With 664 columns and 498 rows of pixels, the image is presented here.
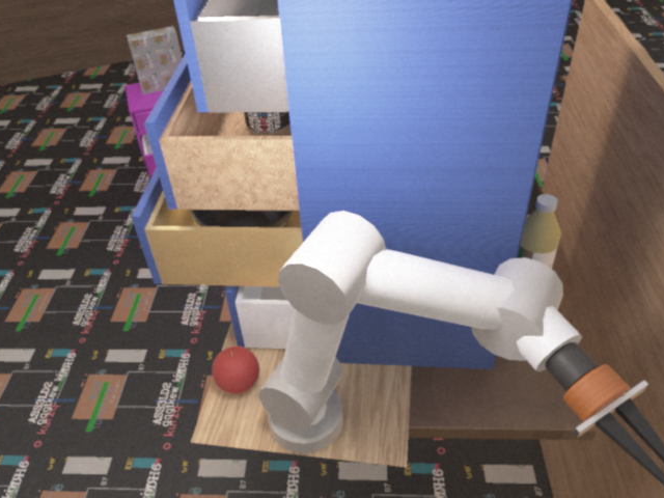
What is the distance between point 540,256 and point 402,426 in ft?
1.153

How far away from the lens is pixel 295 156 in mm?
726

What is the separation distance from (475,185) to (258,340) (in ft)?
1.483

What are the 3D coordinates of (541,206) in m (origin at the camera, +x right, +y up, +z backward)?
(0.322, 0.065, -0.949)

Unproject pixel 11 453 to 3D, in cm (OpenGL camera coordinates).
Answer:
(-91.8, -58.8, -171.4)

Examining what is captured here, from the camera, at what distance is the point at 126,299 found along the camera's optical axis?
2155mm

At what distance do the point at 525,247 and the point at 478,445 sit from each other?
880 millimetres

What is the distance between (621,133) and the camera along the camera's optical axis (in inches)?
44.48

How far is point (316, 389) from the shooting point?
0.806 m

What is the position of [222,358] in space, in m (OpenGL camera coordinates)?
(-0.167, -0.167, -0.924)

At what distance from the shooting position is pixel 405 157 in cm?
71.6

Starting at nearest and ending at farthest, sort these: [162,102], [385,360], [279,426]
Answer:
[162,102] < [279,426] < [385,360]

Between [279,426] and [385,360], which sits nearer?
[279,426]

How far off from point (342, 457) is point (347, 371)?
0.485 ft

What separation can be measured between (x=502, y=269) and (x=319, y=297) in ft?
0.841

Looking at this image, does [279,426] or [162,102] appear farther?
[279,426]

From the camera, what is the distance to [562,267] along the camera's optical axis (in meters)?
1.473

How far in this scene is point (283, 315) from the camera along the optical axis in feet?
3.112

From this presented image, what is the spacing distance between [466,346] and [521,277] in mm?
245

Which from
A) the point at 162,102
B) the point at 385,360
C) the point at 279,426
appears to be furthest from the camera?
the point at 385,360

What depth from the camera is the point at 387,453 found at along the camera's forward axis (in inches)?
34.16

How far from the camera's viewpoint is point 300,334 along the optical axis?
0.714 meters
